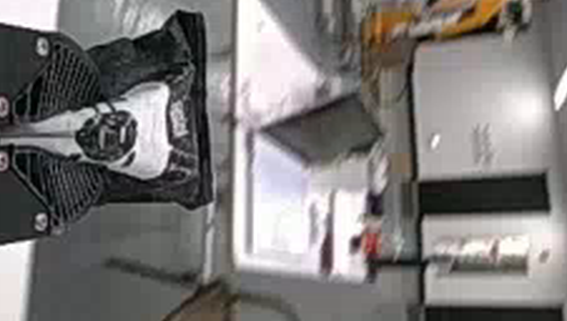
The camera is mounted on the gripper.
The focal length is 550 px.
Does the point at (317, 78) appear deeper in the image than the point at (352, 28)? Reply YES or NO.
NO
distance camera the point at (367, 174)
1.45 m
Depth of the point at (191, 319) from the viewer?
1.41 m
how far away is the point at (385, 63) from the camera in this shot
4.77 m
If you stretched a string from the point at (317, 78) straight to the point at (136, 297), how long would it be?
0.99 m
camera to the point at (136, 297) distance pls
1.92 m
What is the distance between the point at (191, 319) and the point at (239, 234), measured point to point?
0.50 m
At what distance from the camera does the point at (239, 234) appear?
1.01 m
